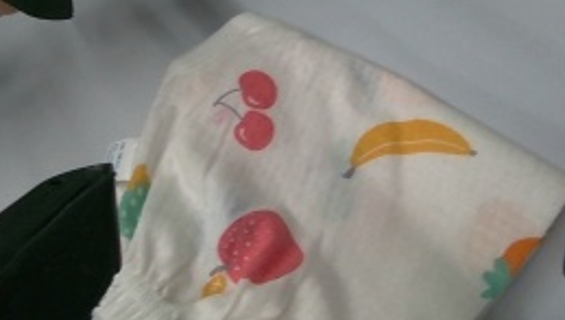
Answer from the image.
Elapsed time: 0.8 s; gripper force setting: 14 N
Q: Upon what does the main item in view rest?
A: The cream fabric item rests on a plain grey surface.
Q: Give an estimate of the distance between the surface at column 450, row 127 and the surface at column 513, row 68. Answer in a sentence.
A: distance from the surface at column 450, row 127 to the surface at column 513, row 68 is roughly 4 cm
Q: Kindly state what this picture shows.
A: The picture shows a cream piece of fabric with a fruit print lying on a grey surface, with dark gripper parts at the left.
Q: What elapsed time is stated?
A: 0.8 s
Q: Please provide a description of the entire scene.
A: A cream fabric item printed with colourful fruit, including cherries, a banana and a large red fruit, lies on a grey surface. It has a gathered edge at the lower left and a small white tag at its left side. Dark gripper parts are visible at the left edge of the image.
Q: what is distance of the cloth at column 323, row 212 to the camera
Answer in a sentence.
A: The cloth at column 323, row 212 lies at roughly 18 cm from the camera.
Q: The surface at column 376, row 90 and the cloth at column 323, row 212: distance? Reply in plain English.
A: Straight-line distance, the surface at column 376, row 90 to the cloth at column 323, row 212: 5 cm.
